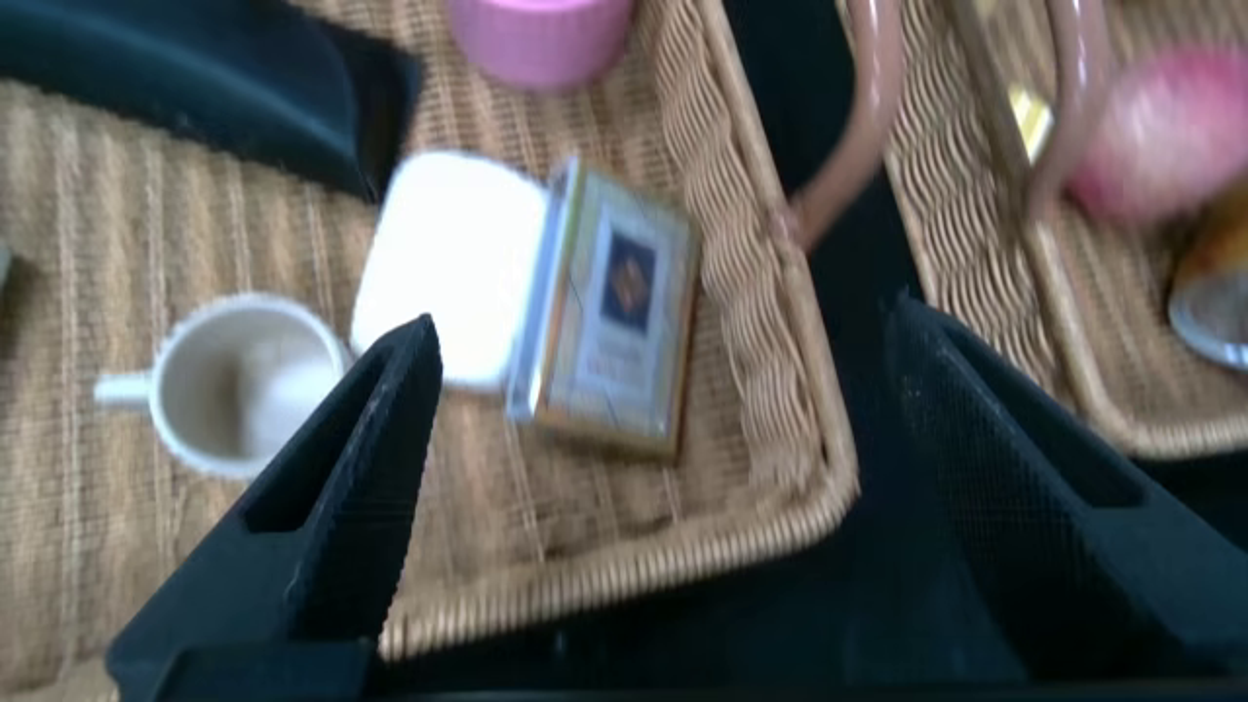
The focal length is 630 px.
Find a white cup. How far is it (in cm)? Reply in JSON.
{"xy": [254, 359], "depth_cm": 22.2}
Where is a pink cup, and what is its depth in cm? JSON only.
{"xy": [543, 45], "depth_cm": 24.9}
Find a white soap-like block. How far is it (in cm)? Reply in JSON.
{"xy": [449, 270], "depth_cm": 22.0}
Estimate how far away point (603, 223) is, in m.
0.23
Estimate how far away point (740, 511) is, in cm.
22.7
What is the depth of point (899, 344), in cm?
11.6
